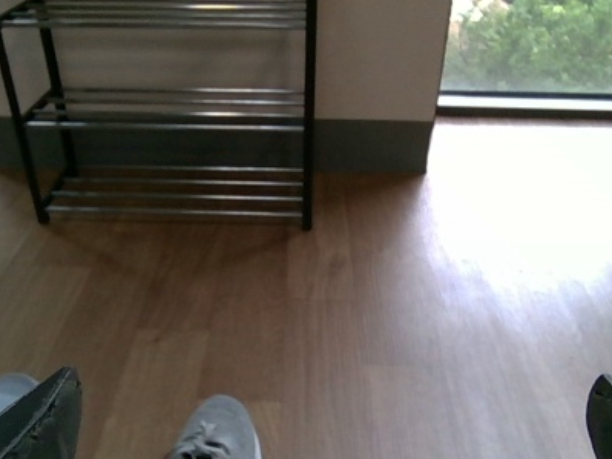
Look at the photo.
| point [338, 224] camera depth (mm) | 1125 |
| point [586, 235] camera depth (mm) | 1121 |
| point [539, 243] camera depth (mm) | 1094 |
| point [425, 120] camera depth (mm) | 1266 |
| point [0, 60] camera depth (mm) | 1010 |
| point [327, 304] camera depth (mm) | 918 |
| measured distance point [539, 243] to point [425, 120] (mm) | 345 |
